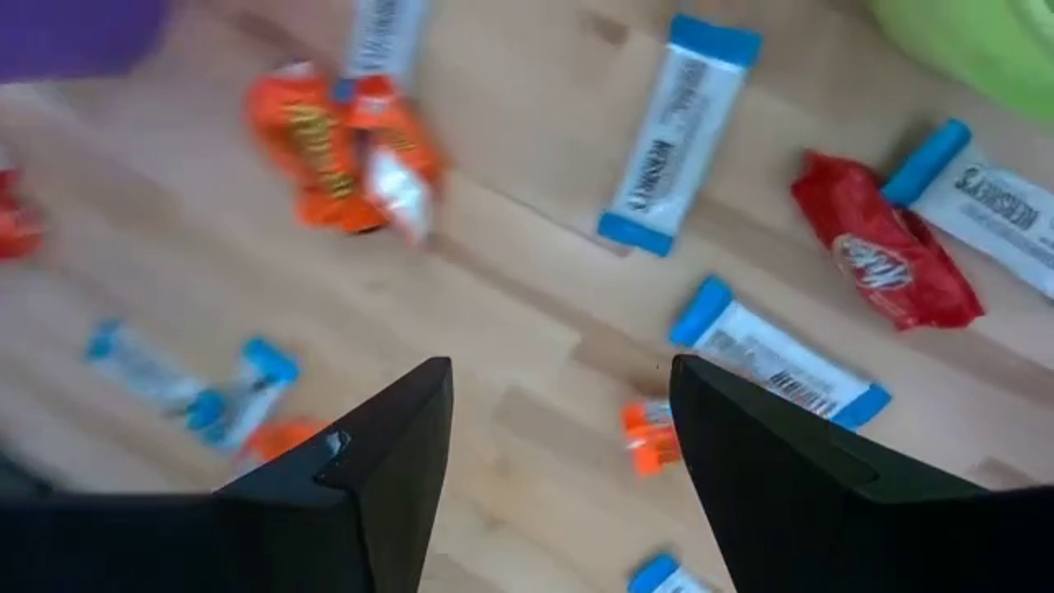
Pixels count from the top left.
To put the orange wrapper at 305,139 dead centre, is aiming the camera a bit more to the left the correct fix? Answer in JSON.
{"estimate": "yes"}
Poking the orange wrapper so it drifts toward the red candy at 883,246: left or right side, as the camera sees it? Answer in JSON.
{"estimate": "left"}
